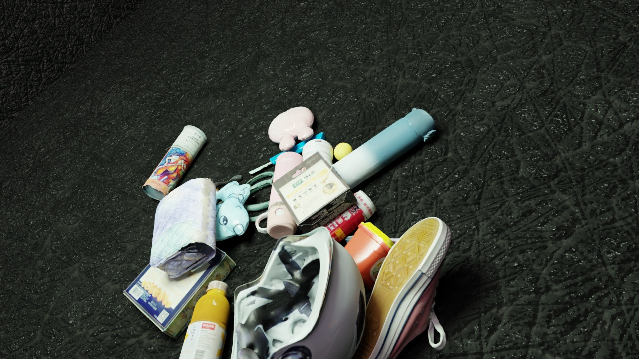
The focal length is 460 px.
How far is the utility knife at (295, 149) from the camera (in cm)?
108.1
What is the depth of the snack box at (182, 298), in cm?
93.6
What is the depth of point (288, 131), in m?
1.077
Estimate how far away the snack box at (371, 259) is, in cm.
74.3
